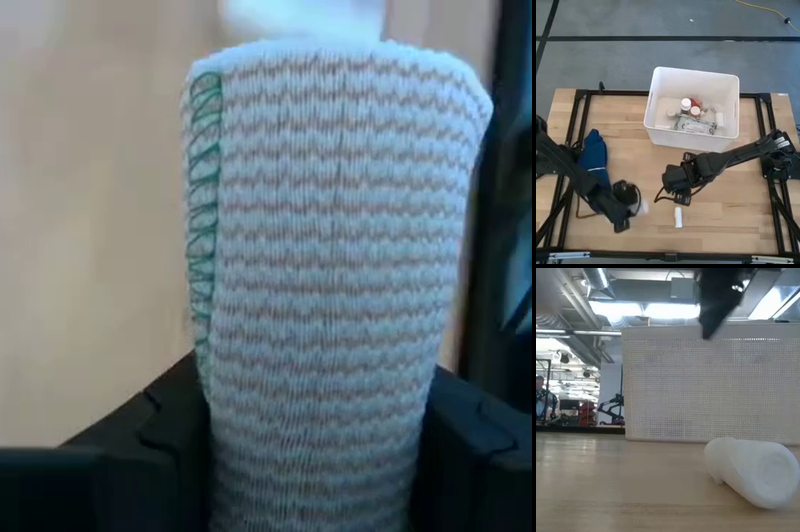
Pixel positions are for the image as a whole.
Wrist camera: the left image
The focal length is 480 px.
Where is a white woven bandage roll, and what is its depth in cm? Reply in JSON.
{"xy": [329, 253], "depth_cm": 6.2}
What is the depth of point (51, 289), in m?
0.194
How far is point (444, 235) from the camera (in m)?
0.067
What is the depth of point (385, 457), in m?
0.068
